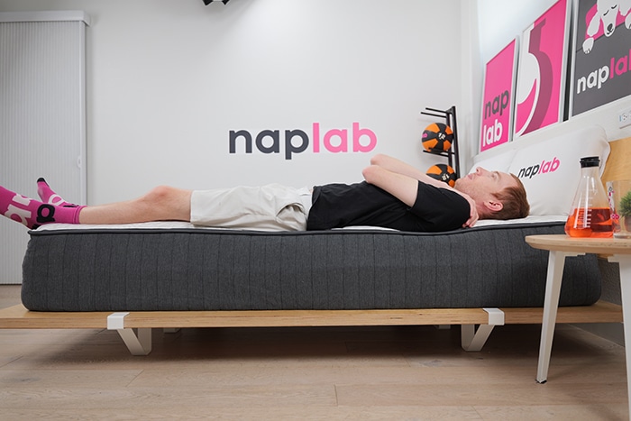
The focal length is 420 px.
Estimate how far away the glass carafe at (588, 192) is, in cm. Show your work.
Opposite edges: (588, 156), (588, 238)
Actual span ~ 22.8 cm
Apparent span = 238 - 156 = 82 px
Depth = focal length * actual span / apparent span = 420 * 22.8 / 82 = 116.8 cm
